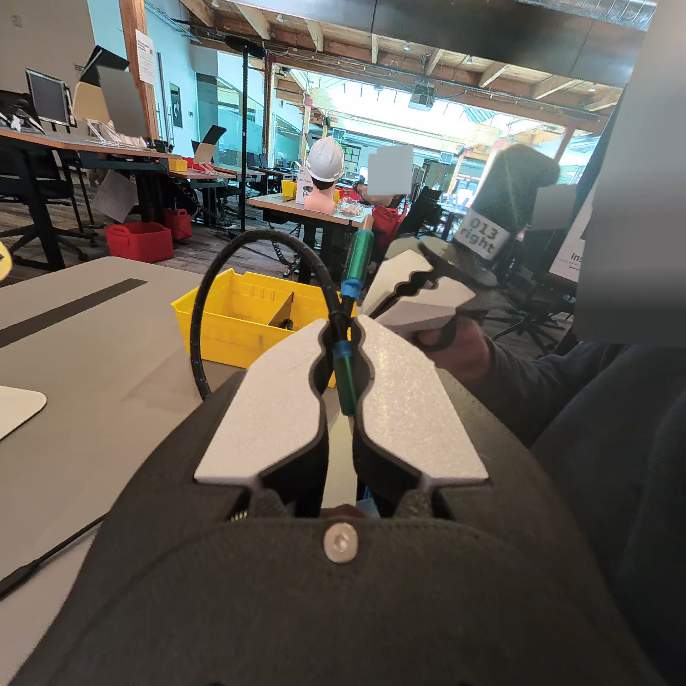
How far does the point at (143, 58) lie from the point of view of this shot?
330 cm.
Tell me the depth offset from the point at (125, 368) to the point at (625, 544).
-27 cm.
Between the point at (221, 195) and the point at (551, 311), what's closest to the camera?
The point at (551, 311).
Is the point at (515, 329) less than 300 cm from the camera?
Yes.
